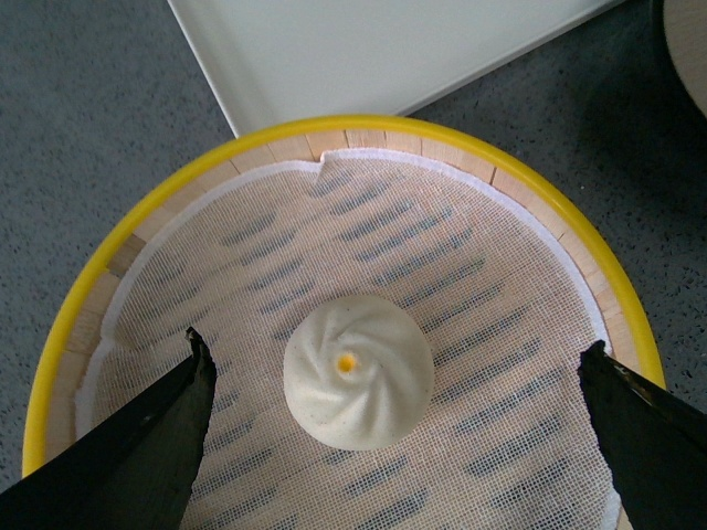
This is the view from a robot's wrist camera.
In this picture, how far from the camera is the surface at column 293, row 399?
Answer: Around 15.7 centimetres.
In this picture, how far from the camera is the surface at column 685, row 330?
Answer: Around 19.6 centimetres.
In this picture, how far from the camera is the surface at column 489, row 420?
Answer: Around 16.7 centimetres.
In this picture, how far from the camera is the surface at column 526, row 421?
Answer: Around 16.5 centimetres.
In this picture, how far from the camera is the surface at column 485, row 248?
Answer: Around 19.0 centimetres.
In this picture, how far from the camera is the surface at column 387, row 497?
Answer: Around 16.3 centimetres.
